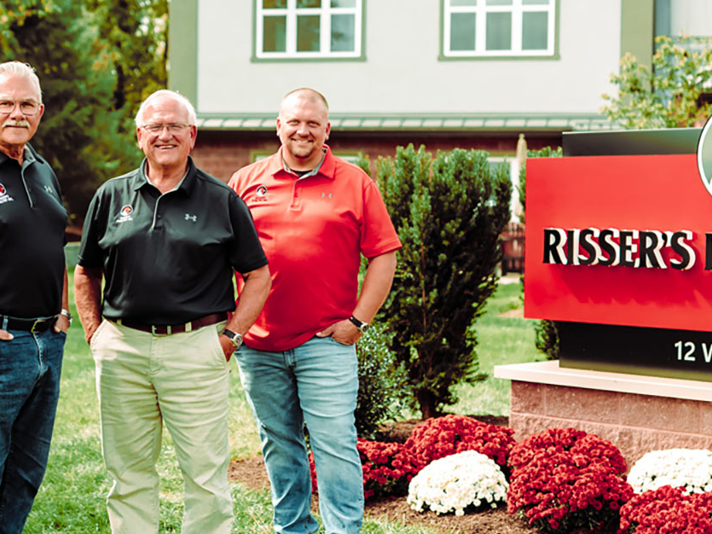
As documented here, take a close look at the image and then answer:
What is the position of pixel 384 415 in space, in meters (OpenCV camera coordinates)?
(0.17, 0.88, 7.12)

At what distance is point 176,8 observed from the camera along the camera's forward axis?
61.8 feet

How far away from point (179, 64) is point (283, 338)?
14.9m

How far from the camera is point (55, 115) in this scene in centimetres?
2614

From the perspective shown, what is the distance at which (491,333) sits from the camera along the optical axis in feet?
44.0

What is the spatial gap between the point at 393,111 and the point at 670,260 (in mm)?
12485

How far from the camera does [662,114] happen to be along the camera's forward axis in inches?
510

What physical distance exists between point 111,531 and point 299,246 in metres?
1.41

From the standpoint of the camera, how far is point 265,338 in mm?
4591

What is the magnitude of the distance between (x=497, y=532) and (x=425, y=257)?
241cm

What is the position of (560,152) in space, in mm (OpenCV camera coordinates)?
(1298, -729, 7697)

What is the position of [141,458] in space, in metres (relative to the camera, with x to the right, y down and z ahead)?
(-0.77, 0.69, 4.30)

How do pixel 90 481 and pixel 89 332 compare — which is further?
pixel 90 481

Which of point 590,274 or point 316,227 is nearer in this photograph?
point 316,227

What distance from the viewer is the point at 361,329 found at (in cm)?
467

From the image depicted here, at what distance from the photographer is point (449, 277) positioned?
7.63 metres

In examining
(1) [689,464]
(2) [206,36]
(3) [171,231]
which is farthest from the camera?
(2) [206,36]

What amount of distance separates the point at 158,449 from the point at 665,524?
6.90 ft

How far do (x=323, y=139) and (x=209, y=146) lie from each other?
1460 cm

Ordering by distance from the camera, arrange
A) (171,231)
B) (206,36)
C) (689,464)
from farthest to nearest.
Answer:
(206,36), (689,464), (171,231)

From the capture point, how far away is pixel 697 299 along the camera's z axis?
6096 millimetres

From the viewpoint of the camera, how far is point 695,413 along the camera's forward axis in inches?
238

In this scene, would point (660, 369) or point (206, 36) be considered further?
point (206, 36)
